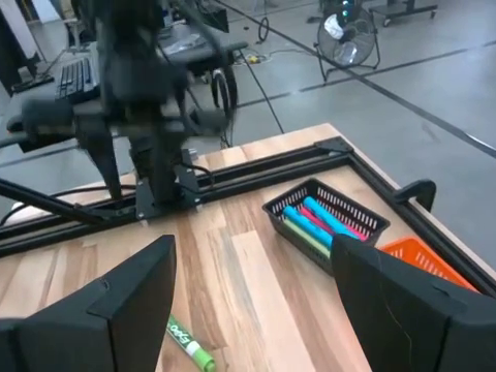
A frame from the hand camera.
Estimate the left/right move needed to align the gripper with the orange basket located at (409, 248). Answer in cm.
23.2 to the right

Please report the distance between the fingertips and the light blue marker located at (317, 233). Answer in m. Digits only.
0.416

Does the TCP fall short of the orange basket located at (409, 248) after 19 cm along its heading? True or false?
True

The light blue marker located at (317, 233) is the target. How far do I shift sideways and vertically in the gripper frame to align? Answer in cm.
13.3 to the right and 18.3 down

